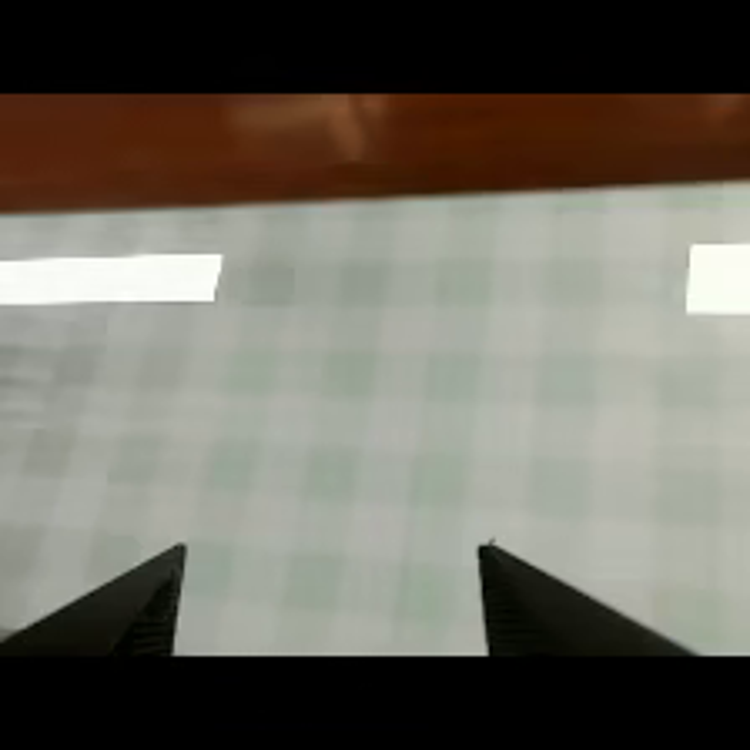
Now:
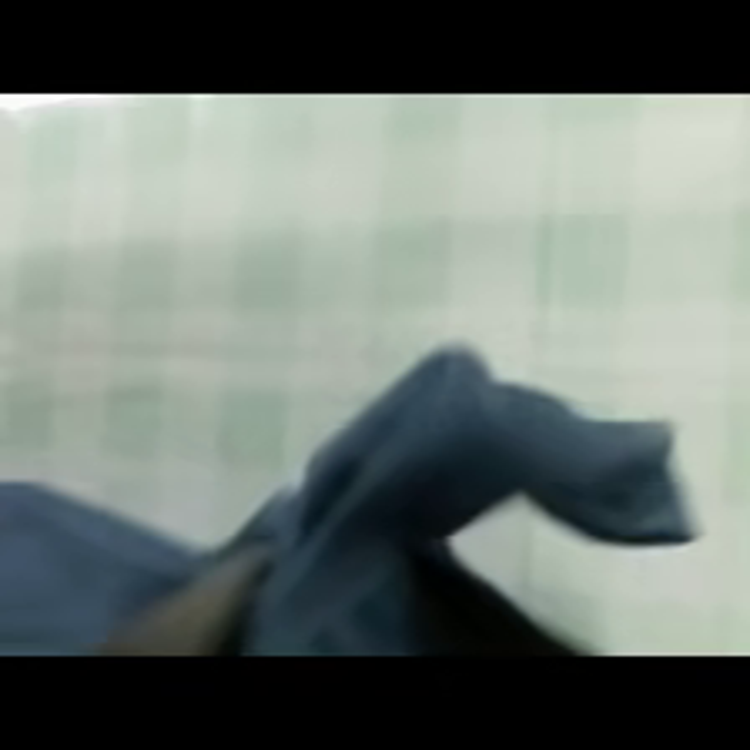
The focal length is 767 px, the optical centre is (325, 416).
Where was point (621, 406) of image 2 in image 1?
[483, 455]
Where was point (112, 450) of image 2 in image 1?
[113, 474]
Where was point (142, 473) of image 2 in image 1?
[136, 491]
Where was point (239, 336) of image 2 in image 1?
[229, 401]
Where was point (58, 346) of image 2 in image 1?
[80, 400]
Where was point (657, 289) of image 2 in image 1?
[507, 390]
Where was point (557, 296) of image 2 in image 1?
[448, 390]
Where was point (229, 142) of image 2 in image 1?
[238, 281]
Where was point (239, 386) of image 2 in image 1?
[224, 433]
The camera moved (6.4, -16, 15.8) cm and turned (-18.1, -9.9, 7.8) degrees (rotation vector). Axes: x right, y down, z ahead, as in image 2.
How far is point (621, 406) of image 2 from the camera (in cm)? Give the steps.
Match in image 1: (483, 455)
Lens distortion: small
Without the rotation = (483, 455) rotated by (18.1, 9.9, -7.8) degrees = (625, 169)
Shift in y = 169 - 406 = -237 px
Pixels from centre = 169 - 416 = -247 px
Depth = (focal length · move down - pixels from centre · move ahead) / shift = (767 · (-16) - (-247) · 15.8) / (-237) = (-12272 - (-3902.6)) / (-237) = -8369.4 / (-237) = 35.3 cm
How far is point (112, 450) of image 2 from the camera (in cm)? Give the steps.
Match in image 1: (113, 474)
Lens distortion: small
Without the rotation = (113, 474) rotated by (18.1, 9.9, -7.8) degrees = (241, 250)
Shift in y = 250 - 450 = -200 px
Pixels from centre = 250 - 416 = -166 px
Depth = (focal length · move down - pixels from centre · move ahead) / shift = (767 · (-16) - (-166) · 15.8) / (-200) = (-12272 - (-2622.8)) / (-200) = -9649.2 / (-200) = 48.2 cm
